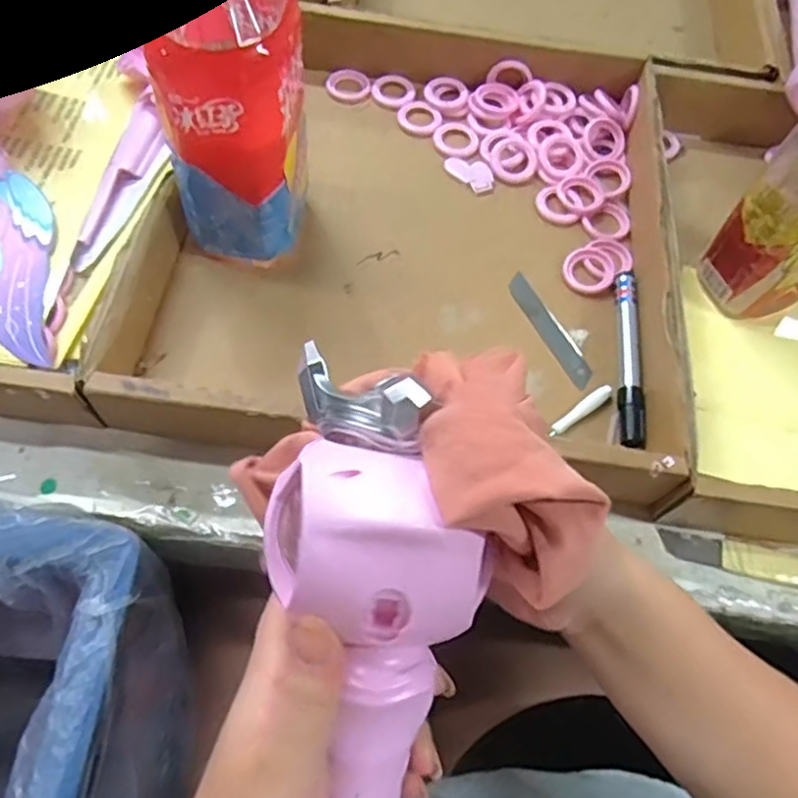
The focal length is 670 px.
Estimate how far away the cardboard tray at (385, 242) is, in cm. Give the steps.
Edge pixels: (82, 364), (684, 364)
Actual size ≈ 43.2 cm
Size in pixels = 684 - 82 = 602 px
Distance = focal length * actual size / size in pixels = 670 * 43.2 / 602 = 48.1 cm
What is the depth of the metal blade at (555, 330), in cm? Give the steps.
Edge pixels: (512, 277), (588, 383)
Actual size ≈ 9.3 cm
Size in pixels = sqrt((588 - 512)^2 + (383 - 277)^2) = 130 px
Distance = focal length * actual size / size in pixels = 670 * 9.3 / 130 = 47.9 cm
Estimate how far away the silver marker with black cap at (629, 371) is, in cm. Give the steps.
Edge pixels: (628, 271), (632, 448)
Actual size ≈ 12.1 cm
Size in pixels = sqrt((632 - 628)^2 + (448 - 271)^2) = 177 px
Distance = focal length * actual size / size in pixels = 670 * 12.1 / 177 = 45.8 cm
